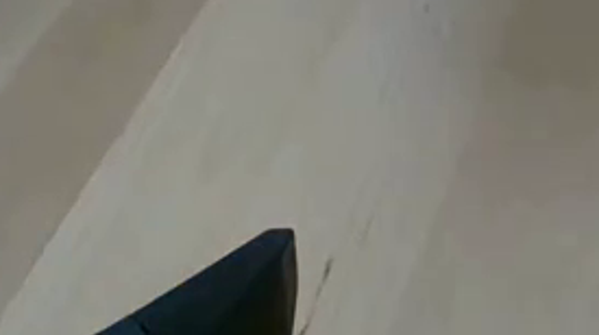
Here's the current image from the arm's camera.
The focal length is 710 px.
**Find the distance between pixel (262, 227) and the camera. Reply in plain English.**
The distance from the camera to pixel (262, 227) is 18 cm.

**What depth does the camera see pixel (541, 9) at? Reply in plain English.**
In this image, the depth of pixel (541, 9) is roughly 19 cm.

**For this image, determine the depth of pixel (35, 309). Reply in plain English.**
Along the camera's viewing axis, pixel (35, 309) is 18 cm out.

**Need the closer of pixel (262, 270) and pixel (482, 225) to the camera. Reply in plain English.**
For pixel (262, 270) versus pixel (482, 225), closer to the camera is pixel (262, 270).

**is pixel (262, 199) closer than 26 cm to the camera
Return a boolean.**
true

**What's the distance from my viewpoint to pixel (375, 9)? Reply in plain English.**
Looking through the camera, pixel (375, 9) is about 20 cm away.

